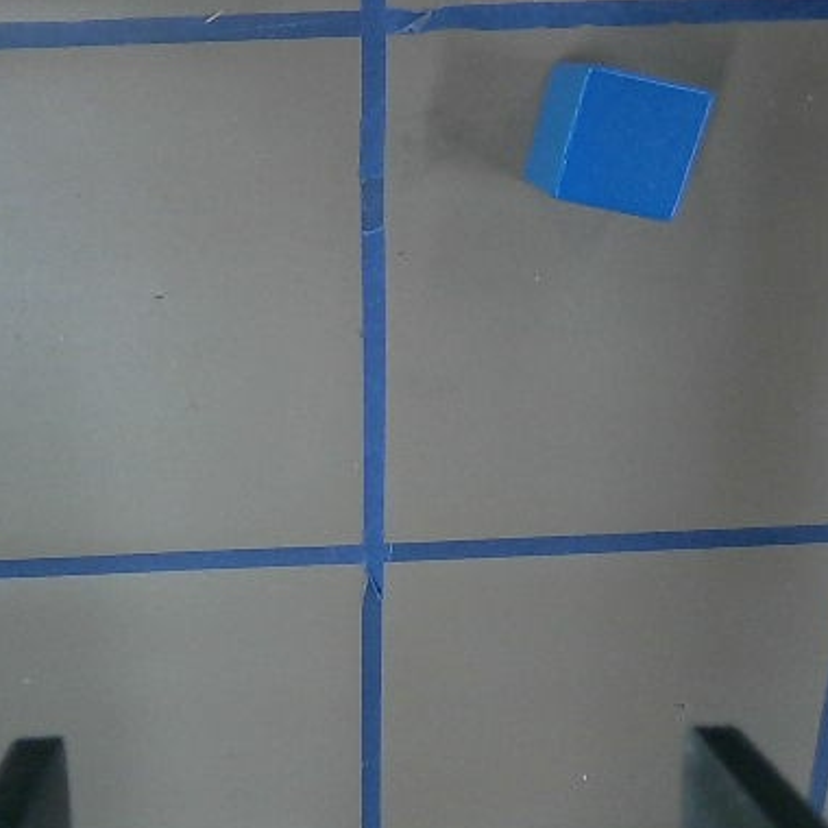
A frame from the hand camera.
How far is the blue block from where the fingertips are? -> 283mm, roughly.
